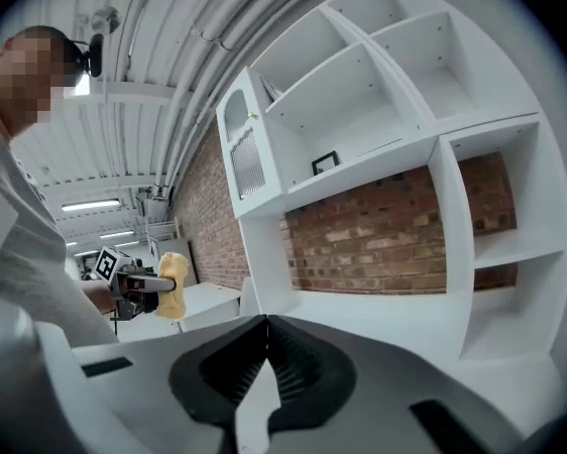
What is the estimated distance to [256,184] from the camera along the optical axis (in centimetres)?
54.8

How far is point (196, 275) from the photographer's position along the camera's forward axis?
7.483ft

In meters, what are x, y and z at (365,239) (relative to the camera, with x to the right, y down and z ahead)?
(0.348, 0.050, 0.608)

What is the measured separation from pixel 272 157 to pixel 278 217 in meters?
0.483

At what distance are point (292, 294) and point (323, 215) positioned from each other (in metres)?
0.450

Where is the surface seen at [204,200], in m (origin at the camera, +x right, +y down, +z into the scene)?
(-0.926, -0.326, 1.650)

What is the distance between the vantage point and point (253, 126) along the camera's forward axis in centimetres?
50.8

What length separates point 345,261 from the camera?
0.674 m

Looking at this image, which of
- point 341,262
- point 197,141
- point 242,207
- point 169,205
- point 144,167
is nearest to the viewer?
point 242,207

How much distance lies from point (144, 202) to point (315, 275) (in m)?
3.729

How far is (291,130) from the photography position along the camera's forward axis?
1.924 feet

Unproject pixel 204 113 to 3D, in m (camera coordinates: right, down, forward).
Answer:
(-0.761, -1.150, 1.222)

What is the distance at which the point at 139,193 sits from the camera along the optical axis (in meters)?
2.481

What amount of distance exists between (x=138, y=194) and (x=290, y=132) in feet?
11.953

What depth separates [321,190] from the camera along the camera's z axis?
50.3 centimetres

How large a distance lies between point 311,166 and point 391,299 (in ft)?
2.013

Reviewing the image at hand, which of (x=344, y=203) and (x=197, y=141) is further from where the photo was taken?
(x=197, y=141)

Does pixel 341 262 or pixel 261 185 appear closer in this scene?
pixel 261 185

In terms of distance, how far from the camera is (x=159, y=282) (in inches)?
9.46

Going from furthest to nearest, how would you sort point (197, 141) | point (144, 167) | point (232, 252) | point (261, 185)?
point (144, 167)
point (197, 141)
point (232, 252)
point (261, 185)

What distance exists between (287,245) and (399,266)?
58.6cm

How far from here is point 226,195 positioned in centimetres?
130.0

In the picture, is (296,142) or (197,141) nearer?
(296,142)
